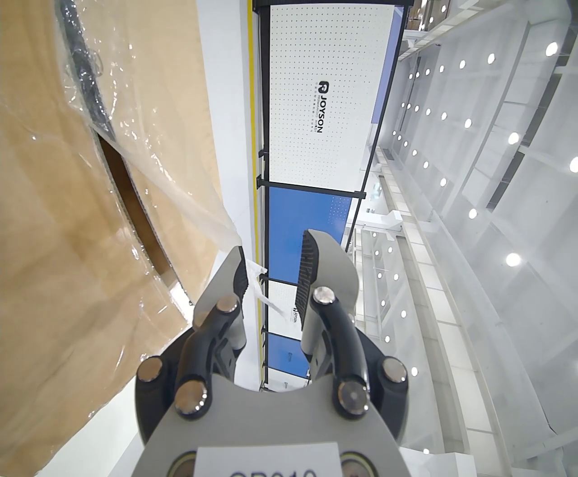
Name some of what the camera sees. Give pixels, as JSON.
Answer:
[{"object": "box", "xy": [53, 225]}]

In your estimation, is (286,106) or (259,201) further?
(259,201)

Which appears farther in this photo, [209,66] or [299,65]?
[299,65]

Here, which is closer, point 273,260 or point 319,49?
point 319,49

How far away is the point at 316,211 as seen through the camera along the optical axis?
2497 mm

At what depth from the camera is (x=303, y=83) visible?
1.862m

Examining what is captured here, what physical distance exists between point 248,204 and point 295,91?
1.145 metres

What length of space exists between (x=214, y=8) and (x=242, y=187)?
126.8 centimetres

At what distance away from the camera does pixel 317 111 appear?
6.430ft

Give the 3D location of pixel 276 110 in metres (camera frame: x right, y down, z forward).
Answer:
(-0.055, -1.229, 2.046)

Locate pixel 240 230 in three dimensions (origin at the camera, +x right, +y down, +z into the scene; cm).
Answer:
(-42.3, -9.2, 224.3)

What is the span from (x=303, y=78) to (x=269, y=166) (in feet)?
2.857

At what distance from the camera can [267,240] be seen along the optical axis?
290.9cm

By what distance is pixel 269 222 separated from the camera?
2.746 m

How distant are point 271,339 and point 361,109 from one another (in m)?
3.685

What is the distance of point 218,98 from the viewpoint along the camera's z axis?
1.474 meters

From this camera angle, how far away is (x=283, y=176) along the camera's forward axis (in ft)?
7.838

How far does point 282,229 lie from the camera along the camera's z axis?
9.027ft
